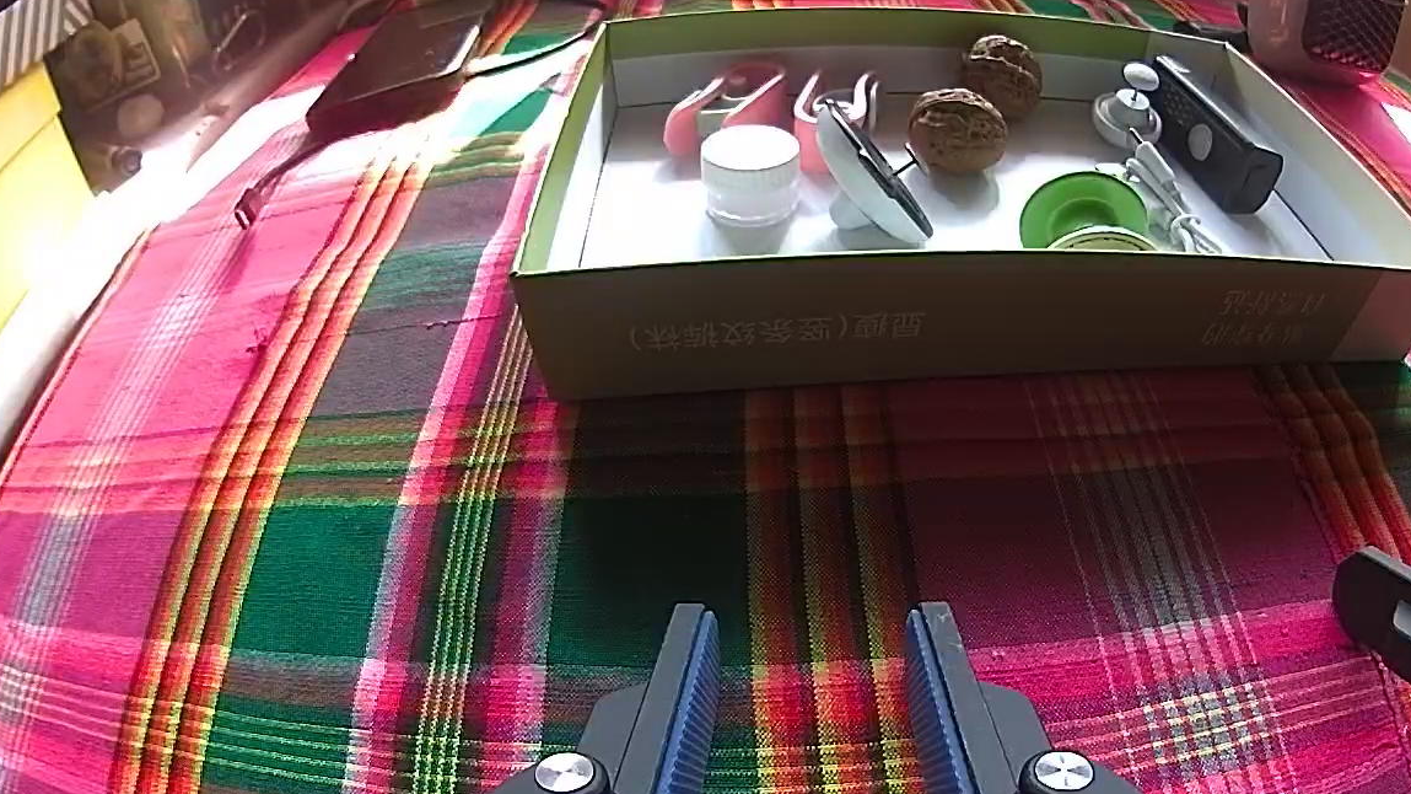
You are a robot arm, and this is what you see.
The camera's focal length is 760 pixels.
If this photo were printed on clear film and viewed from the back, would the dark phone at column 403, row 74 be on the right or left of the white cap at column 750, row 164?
right

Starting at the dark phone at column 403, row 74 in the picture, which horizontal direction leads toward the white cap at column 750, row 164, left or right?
right

